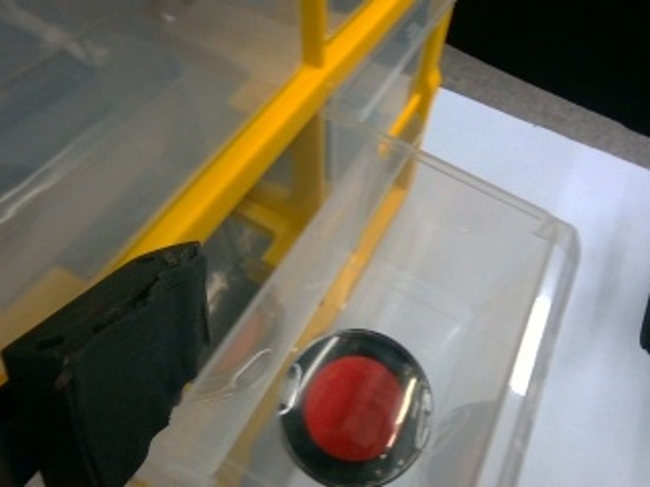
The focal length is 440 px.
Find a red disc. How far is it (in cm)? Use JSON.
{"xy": [352, 404], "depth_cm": 17.3}
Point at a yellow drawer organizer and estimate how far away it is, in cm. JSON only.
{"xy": [143, 130], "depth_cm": 9.2}
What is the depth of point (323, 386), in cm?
17.5
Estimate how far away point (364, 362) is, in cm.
18.1
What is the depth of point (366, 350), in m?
0.18
